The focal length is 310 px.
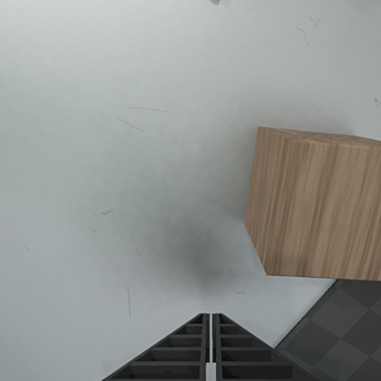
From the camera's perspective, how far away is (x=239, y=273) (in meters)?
0.162

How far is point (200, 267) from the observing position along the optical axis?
161 millimetres

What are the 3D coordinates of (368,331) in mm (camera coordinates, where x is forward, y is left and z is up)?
(172, -103, -82)

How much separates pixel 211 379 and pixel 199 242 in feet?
0.294

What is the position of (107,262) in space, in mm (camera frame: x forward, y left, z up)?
(160, 42, -36)

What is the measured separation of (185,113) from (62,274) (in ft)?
0.334

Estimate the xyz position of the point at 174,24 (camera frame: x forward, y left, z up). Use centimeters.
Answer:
(12.9, 0.6, 6.9)

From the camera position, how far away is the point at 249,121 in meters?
0.140

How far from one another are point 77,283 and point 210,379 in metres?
0.096

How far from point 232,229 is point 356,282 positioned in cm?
7.6

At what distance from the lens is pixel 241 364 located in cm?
11.2

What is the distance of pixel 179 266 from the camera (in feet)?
0.527

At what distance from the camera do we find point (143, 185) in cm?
14.8

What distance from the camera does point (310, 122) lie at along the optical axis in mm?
140

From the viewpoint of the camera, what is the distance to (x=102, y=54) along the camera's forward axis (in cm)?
13.2

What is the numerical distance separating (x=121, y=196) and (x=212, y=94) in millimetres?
64

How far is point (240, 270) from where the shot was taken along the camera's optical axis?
0.162 meters
